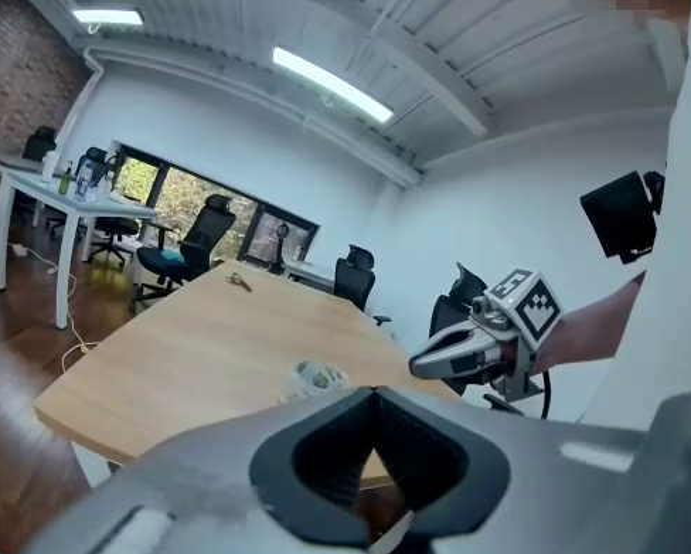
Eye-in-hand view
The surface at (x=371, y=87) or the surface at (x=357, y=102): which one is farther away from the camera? The surface at (x=371, y=87)
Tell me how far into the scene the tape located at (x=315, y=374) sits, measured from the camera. 1.1 ft
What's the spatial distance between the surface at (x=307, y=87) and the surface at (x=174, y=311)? 10.3 ft
